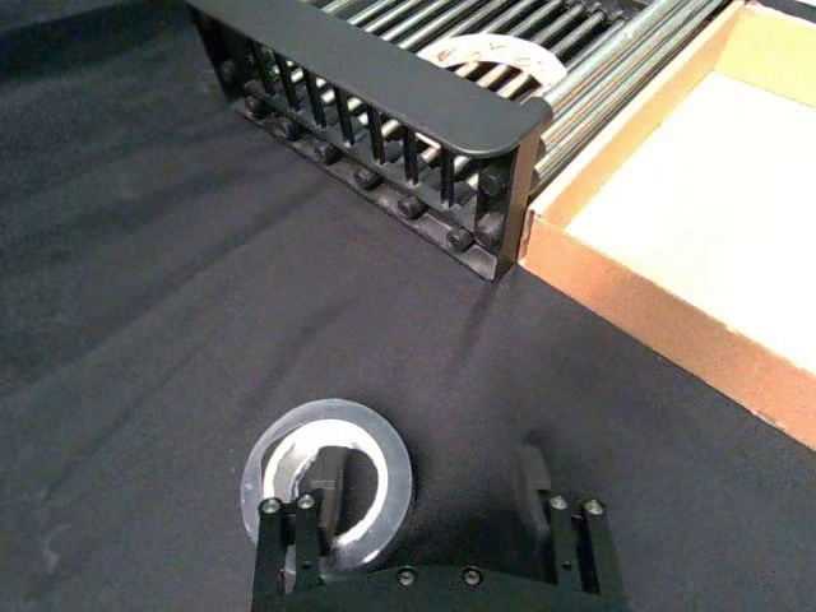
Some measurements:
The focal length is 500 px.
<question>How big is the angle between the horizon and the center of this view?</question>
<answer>58°.</answer>
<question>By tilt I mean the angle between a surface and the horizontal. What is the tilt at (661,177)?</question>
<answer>1°.</answer>
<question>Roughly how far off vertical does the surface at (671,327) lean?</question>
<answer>0°.</answer>
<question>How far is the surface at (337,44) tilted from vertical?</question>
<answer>89°.</answer>
